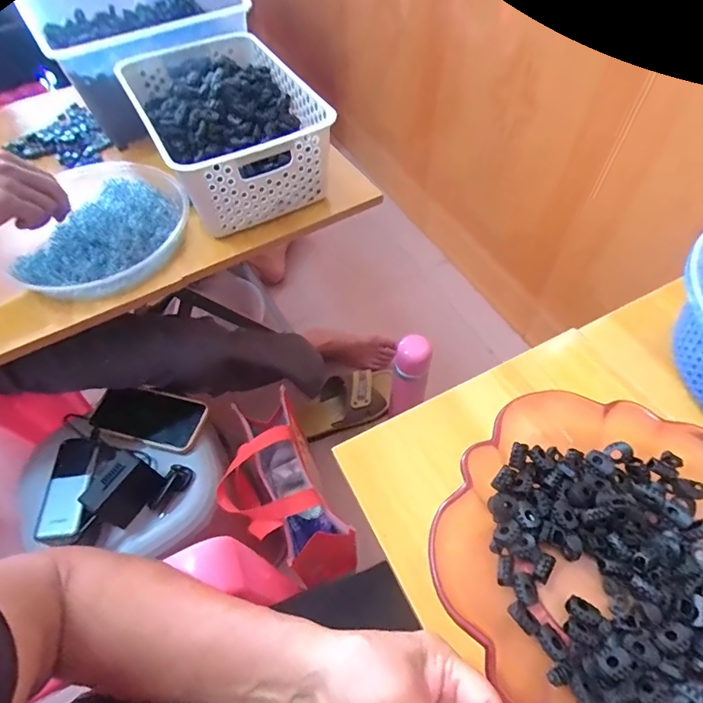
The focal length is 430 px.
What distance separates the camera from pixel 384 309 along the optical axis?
1225 millimetres

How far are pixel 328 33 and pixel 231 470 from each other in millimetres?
1188

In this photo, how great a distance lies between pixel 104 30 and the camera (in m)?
0.703

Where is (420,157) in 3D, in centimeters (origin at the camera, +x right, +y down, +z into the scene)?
(17.6, -49.4, 109.8)

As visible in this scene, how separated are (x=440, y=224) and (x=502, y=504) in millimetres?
960

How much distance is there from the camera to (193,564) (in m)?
0.366

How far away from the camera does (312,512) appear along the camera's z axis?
82.5cm

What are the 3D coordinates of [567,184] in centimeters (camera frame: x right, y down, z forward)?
(37.3, -28.8, 74.5)

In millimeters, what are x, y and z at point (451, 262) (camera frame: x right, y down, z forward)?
(277, -247, 1201)

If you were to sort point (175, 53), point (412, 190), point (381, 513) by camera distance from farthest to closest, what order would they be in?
point (412, 190) > point (175, 53) > point (381, 513)

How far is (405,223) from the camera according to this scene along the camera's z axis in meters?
1.187

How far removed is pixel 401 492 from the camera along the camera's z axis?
424 millimetres

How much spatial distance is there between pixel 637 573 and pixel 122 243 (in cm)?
58.4

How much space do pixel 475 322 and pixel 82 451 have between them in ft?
3.198

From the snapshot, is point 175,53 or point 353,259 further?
point 353,259

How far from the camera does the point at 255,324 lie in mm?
870

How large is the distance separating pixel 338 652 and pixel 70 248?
489mm

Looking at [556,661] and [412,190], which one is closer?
[556,661]

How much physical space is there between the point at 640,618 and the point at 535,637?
0.246 feet

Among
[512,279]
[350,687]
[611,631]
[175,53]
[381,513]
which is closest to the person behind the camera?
[350,687]

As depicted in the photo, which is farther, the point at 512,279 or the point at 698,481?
the point at 512,279

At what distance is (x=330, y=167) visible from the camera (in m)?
0.583

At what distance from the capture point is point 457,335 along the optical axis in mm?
1226
